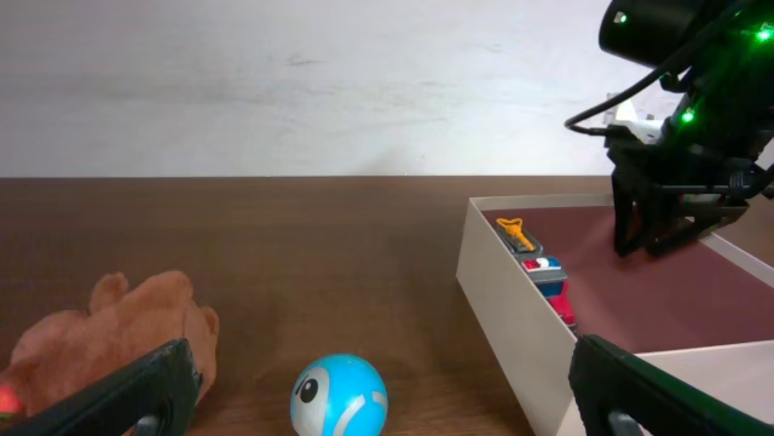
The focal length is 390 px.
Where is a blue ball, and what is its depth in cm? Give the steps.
Location: (340, 391)
Edge pixels: (292, 394), (386, 394)
Span in the image = 386 − 292 = 94 px
Real span ≈ 5.5 cm
Distance from the camera = focal length × real span ÷ span in the image = 390 × 5.5 ÷ 94 = 22.8 cm
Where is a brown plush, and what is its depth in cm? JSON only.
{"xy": [79, 344], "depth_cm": 22.3}
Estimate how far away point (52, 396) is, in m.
0.210
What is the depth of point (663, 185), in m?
0.284
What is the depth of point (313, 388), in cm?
22.4
